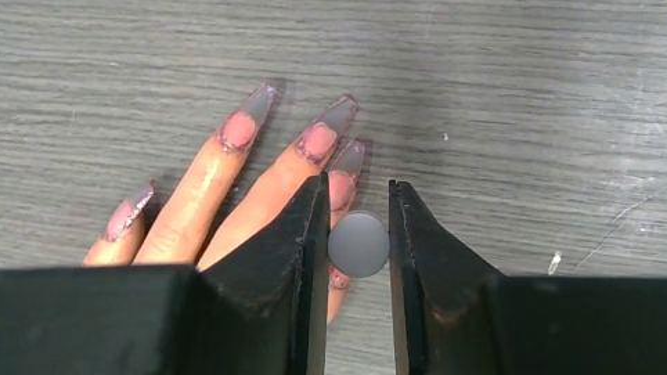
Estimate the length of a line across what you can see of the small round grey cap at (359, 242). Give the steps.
Actual size ≈ 1.4 cm
Endpoints: (359, 212), (359, 277)
Apparent size = 277 - 212 = 65 px
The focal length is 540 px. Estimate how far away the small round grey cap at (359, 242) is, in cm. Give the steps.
Depth = focal length × actual size / apparent size = 540 × 1.4 / 65 = 11.6 cm
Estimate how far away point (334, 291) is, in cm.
18.0
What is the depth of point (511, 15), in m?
0.164
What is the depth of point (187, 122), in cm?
19.0
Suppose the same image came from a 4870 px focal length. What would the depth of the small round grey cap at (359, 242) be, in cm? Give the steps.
Depth = focal length × actual size / apparent size = 4870 × 1.4 / 65 = 104.9 cm
